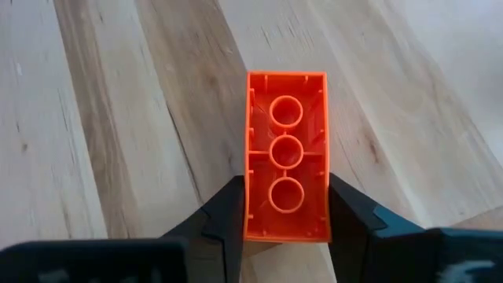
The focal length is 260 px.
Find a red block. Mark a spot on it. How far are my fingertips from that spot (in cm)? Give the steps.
Where the fingertips would meet: pixel (280, 185), depth ≈ 10.9 cm
Red block: pixel (286, 170), depth ≈ 9.6 cm
Ahead = object depth - fingertip depth = 9.6 - 10.9 = -1.3 cm
Right of the fingertips ≈ 0.1 cm
Down from the fingertips ≈ -0.8 cm
Distance = √(ahead² + right² + down²) = √((-1.3)² + 0.1² + (-0.8)²) = 1.5 cm
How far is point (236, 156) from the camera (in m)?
0.119
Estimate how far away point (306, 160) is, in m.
0.097
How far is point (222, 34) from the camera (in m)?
0.132
